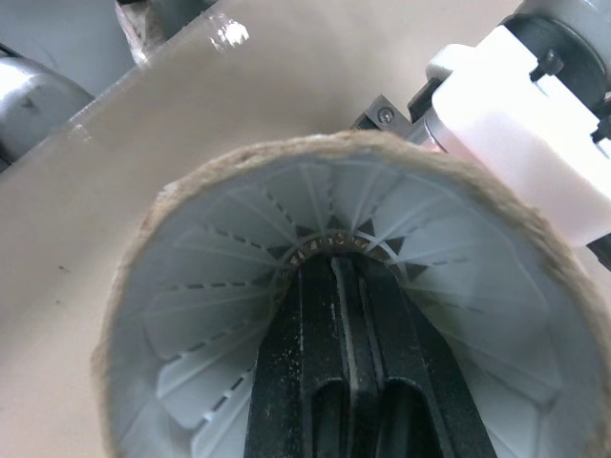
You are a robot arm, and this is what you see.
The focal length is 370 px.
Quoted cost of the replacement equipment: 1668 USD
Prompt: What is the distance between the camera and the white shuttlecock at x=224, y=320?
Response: Somewhere near 8.2 cm.

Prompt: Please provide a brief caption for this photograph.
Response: Black gripper reaching into a round opening

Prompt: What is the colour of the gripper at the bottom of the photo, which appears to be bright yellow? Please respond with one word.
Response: Black

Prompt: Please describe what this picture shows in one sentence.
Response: A black gripper reaches into a round, open container with a rough brown rim and a white, ribbed interior, while metallic equipment and a white component are visible around it.

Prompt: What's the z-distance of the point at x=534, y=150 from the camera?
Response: Somewhere near 7.7 cm.

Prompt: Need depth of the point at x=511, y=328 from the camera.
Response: 6.8 cm from the camera.

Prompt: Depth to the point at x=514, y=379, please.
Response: The point at x=514, y=379 sits about 6.8 cm away.

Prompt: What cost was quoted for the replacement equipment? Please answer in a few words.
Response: 1668 USD

